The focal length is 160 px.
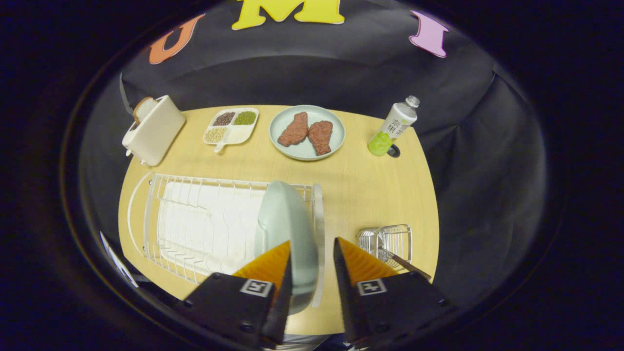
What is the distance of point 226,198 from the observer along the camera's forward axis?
1.029 feet

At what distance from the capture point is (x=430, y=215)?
35.7 centimetres

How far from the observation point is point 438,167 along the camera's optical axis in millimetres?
708

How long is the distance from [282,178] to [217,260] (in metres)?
0.273

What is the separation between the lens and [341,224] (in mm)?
335

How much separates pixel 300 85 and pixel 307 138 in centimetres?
26.8

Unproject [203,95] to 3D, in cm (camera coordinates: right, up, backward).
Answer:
(-47.1, 40.2, -42.4)

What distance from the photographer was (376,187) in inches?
15.14

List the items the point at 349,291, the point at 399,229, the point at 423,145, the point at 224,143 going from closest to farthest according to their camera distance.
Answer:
1. the point at 349,291
2. the point at 399,229
3. the point at 224,143
4. the point at 423,145

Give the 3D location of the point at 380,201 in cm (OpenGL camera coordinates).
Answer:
(15.9, -6.3, -36.9)

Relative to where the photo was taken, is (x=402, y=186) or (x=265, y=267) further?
(x=402, y=186)

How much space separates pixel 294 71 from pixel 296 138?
0.300m

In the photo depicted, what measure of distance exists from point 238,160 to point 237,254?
10.46 inches

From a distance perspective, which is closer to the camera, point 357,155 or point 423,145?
point 357,155

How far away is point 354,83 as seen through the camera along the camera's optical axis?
1.503ft

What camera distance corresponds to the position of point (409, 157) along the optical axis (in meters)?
0.439

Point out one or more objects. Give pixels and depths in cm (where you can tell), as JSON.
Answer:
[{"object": "table", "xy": [360, 195], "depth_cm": 37.2}, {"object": "upright plate", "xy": [285, 219]}, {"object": "dish rack", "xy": [194, 224], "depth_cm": 26.6}]

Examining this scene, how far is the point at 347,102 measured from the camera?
55.5cm
